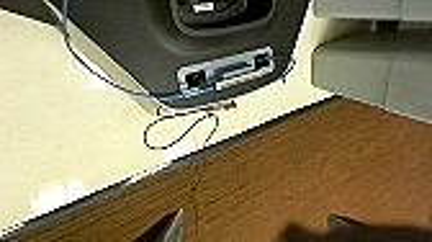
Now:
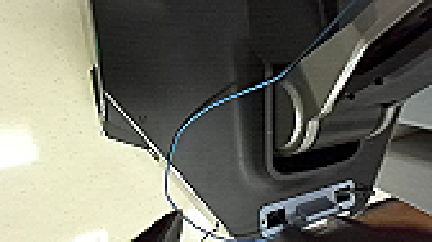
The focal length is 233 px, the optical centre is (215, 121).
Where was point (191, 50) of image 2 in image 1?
out of view
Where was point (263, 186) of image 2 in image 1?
[178, 46]
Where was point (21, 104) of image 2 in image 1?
out of view
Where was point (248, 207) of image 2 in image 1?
[164, 67]
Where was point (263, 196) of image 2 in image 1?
[180, 57]
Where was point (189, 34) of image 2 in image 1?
out of view
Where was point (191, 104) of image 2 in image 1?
out of view
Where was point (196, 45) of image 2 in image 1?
out of view
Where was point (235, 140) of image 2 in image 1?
out of view
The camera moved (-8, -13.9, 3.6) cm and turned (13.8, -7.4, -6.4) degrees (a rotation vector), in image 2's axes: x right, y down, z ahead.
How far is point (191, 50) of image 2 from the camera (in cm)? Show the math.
Match in image 1: out of view, so can't triangulate
Depth by eye ≈ 33.4 cm
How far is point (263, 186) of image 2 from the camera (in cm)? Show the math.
Match in image 1: (178, 46)
Lens distortion: small
Corrected for the turn = (178, 46) rotated by (-13.8, 7.4, 6.4) degrees = (215, 103)
Shift in y = 103 − 186 = -83 px
Pixels from centre = 103 − 121 = -18 px
Depth = (focal length × move down − pixels from centre × move ahead) / shift = (233 × (-13.9) − (-18) × 3.6) / (-83) = (-3238.7 − (-64.8)) / (-83) = -3173.9 / (-83) = 38.2 cm
